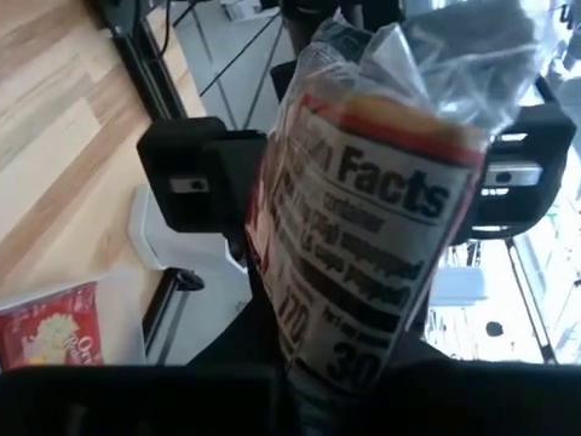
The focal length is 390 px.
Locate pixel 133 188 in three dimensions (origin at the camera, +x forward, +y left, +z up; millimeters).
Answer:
(528, 218, 41)

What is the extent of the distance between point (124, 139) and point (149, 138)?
1.234 ft

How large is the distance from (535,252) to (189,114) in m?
4.081

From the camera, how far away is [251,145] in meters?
0.166

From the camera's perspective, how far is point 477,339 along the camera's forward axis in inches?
149.97

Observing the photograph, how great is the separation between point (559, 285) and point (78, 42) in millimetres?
4315

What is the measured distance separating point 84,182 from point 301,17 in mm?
314

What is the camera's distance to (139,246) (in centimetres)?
51.5

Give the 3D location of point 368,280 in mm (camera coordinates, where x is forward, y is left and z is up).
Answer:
(61, -12, -10)

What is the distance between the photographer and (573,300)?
364.9cm

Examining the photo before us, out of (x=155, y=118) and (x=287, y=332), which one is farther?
(x=155, y=118)

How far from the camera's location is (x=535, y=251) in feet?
12.760

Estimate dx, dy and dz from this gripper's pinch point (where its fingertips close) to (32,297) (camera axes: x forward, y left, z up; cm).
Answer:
(21.8, 23.0, -5.1)

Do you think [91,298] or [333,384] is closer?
[333,384]

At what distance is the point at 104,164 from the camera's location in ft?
1.551

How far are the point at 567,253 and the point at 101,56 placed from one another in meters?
4.321

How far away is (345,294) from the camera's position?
6.3cm

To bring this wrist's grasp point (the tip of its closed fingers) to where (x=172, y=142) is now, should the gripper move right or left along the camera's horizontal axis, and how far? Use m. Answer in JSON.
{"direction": "left", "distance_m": 0.057}

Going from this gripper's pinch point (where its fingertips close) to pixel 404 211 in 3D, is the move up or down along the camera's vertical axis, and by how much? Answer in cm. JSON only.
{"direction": "up", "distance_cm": 2.0}

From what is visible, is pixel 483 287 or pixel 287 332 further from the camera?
pixel 483 287

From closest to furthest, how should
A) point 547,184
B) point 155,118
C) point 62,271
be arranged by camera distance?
1. point 547,184
2. point 62,271
3. point 155,118

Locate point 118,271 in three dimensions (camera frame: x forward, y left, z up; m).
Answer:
(0.481, 0.219, -0.068)

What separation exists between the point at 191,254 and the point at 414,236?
0.469 meters

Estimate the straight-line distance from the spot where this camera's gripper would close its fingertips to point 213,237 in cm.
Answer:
38.2

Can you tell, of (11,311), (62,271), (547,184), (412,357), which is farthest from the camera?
(62,271)

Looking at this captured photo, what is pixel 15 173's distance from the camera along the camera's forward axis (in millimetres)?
347

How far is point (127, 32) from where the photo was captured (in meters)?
0.491
